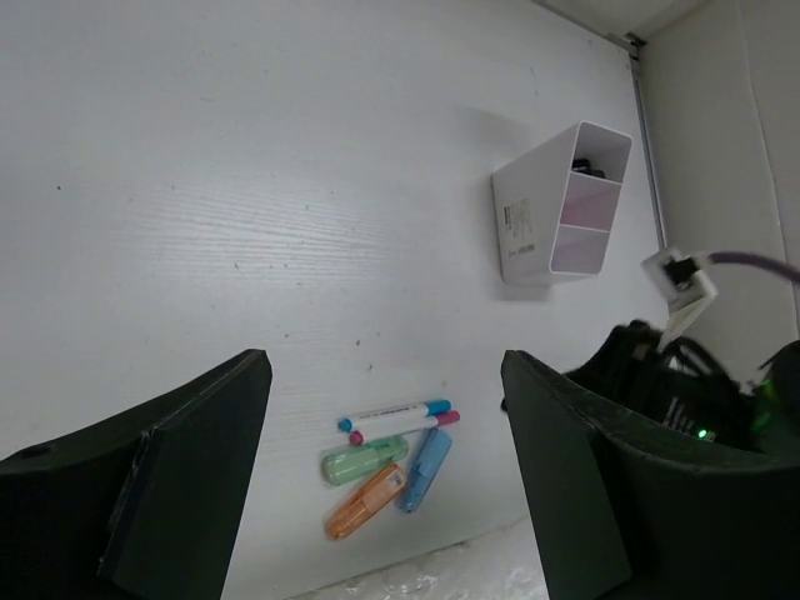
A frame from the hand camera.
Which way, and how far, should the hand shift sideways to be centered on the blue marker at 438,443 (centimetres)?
Right: 4.0 cm

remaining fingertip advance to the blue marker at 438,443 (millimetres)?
117 mm

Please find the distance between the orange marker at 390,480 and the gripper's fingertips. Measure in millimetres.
330 mm

